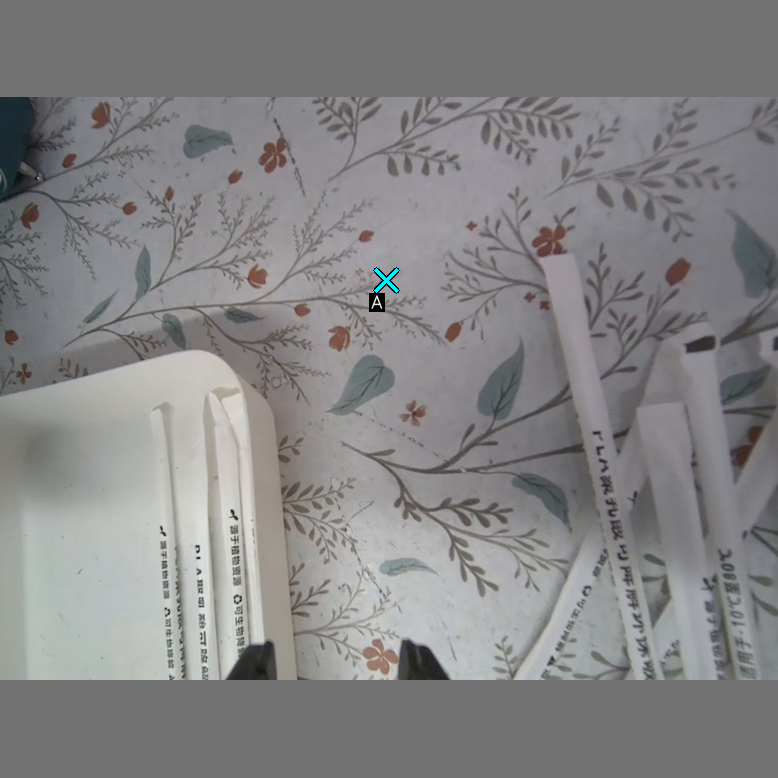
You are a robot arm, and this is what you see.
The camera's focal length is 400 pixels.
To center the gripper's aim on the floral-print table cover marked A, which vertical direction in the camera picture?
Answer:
Up.
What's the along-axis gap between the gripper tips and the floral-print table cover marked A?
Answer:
0.139 meters.
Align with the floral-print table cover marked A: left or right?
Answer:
Right.
